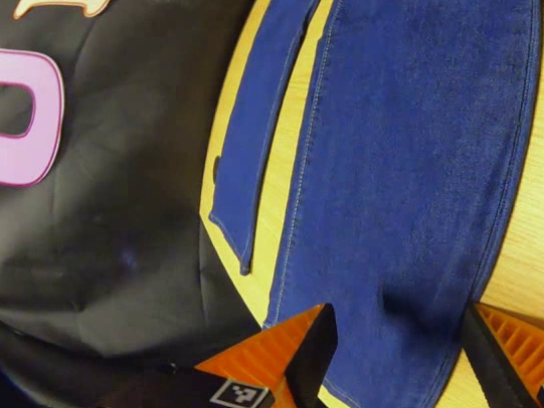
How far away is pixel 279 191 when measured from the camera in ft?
1.07

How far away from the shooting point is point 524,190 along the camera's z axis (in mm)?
102

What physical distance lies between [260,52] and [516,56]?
39.7 centimetres

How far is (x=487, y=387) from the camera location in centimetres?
8.0

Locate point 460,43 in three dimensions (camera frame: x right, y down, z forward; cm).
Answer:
(9.3, -10.0, 13.1)

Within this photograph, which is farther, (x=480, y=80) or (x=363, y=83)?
(x=363, y=83)

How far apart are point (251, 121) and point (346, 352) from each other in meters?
0.32

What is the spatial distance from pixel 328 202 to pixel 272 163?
0.13 metres

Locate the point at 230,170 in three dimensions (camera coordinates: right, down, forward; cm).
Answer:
(-6.2, -5.4, 47.2)

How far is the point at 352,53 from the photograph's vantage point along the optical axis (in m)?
0.22

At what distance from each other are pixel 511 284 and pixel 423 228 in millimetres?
58

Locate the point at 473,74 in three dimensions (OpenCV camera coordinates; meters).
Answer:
(0.095, -0.075, 0.124)

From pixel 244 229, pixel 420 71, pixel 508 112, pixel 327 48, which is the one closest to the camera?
pixel 508 112

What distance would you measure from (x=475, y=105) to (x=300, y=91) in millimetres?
207

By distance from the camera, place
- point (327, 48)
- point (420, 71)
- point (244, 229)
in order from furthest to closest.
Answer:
point (244, 229)
point (327, 48)
point (420, 71)

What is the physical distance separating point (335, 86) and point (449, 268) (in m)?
0.18

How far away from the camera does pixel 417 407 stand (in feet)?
0.48

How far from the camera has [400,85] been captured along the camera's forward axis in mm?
173

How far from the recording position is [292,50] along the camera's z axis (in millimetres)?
329

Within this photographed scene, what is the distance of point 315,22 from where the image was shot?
0.30 meters

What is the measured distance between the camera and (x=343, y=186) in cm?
22.3

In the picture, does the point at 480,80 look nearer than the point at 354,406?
Yes

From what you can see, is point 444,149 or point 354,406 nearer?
point 444,149
